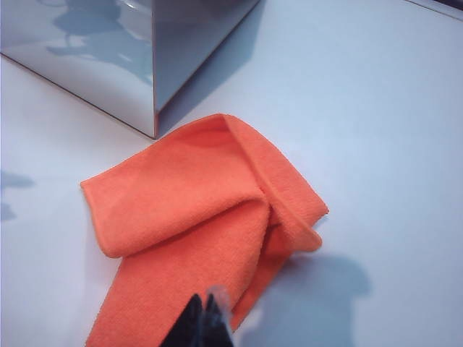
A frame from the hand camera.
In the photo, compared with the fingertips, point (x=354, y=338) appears lower.
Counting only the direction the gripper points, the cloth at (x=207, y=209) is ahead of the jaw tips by 11.6 cm.
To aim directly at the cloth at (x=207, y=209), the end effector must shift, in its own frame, down.
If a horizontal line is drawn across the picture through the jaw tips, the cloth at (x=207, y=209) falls above it.
